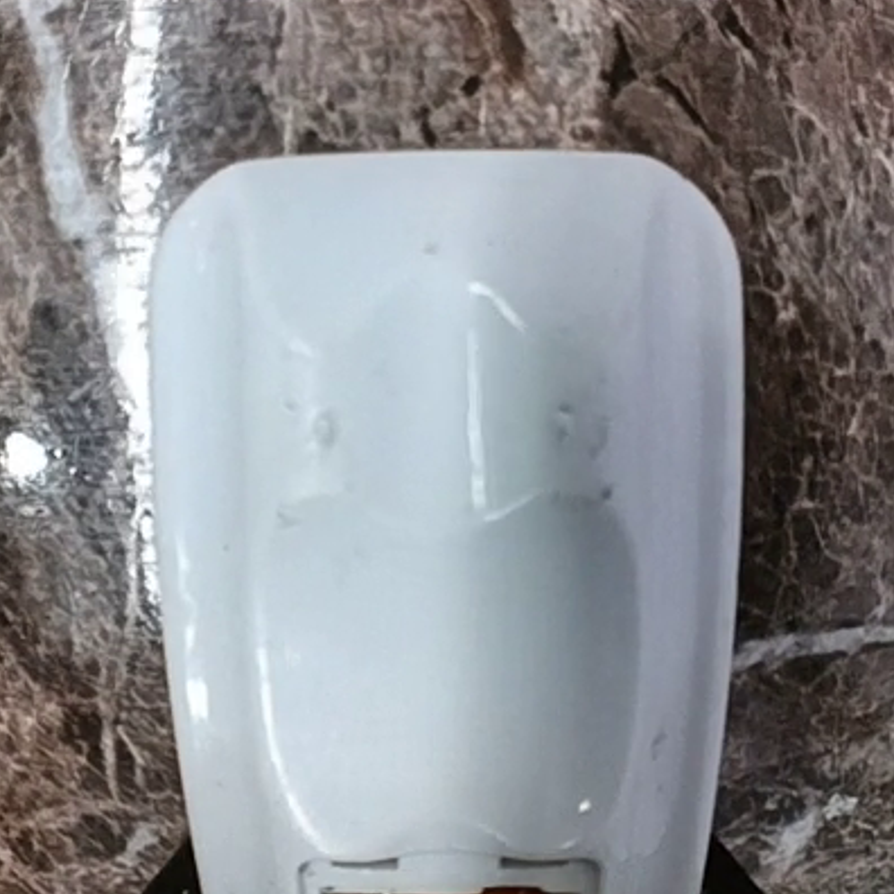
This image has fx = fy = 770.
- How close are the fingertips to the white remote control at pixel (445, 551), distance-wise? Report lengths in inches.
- It's 2.2 in.
